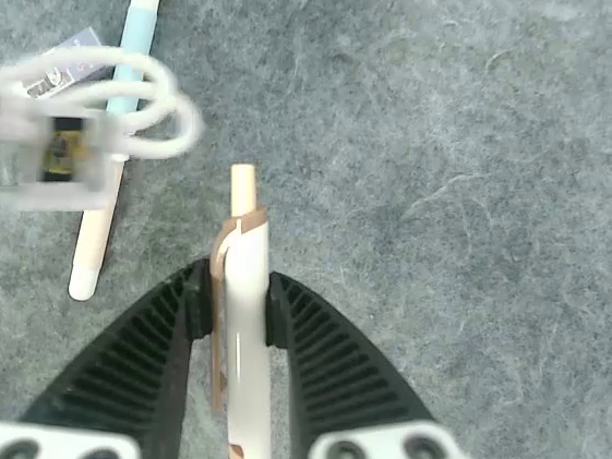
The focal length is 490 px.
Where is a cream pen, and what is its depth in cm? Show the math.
Pixel: (242, 313)
Edges: (213, 314), (265, 313)
Size in pixels = sqrt((265 - 213)^2 + (314 - 313)^2) = 52 px
Physical size ≈ 1.3 cm
Depth = focal length * physical size / size in pixels = 490 * 1.3 / 52 = 12.2 cm
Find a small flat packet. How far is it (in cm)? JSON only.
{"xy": [80, 69], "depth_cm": 21.5}
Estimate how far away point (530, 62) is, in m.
0.231
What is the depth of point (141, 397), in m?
0.087
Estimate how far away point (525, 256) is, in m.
0.234
